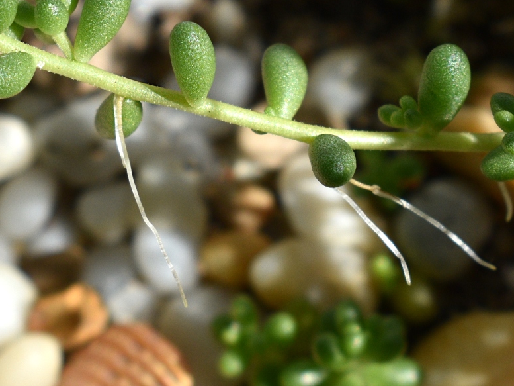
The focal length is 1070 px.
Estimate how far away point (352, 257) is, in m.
0.114
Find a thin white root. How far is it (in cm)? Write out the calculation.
Pixel: (134, 188)
Edge pixels: (113, 102), (186, 306)
Size in pixels = √((186 - 113)² + (306 - 102)²) = 217 px
Physical size ≈ 1.7 cm
Distance = focal length · physical size / size in pixels = 1070 · 1.7 / 217 = 8.4 cm
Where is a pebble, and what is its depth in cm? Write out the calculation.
Pixel: (312, 274)
Edge pixels: (251, 269), (370, 281)
Size in pixels = √((370 - 251)² + (281 - 269)²) = 120 px
Physical size ≈ 1.3 cm
Distance = focal length · physical size / size in pixels = 1070 · 1.3 / 120 = 11.6 cm
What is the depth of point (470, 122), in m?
0.115
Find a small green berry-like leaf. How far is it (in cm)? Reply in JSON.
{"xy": [102, 11], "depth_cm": 8.5}
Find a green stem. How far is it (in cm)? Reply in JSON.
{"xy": [220, 108], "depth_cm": 8.6}
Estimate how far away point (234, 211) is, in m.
0.125
